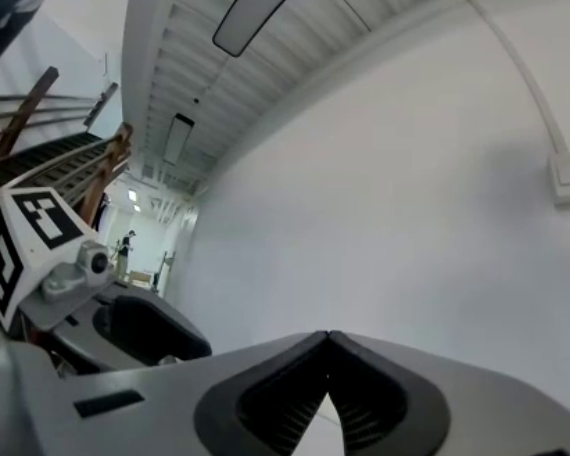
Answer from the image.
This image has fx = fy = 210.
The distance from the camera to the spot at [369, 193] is 21 in.
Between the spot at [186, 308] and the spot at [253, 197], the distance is 51 in.
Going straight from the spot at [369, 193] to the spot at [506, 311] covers 17 in.
